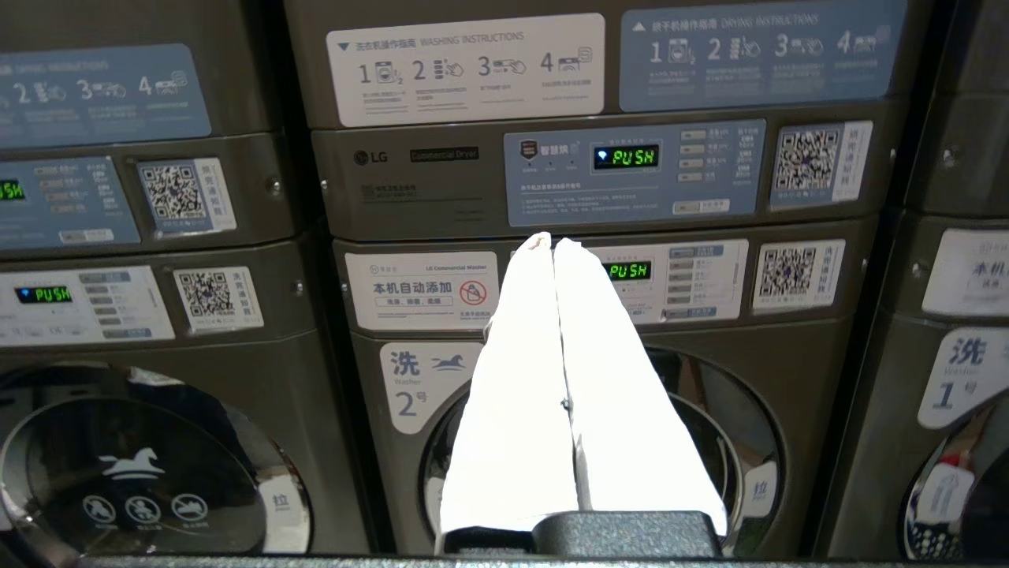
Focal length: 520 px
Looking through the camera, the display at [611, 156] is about 0.569 m away.
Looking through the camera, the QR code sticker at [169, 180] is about 0.605 m away.
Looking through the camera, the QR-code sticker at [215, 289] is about 0.663 m away.
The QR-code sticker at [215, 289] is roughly 0.094 m across.
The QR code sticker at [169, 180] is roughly 0.062 m across.
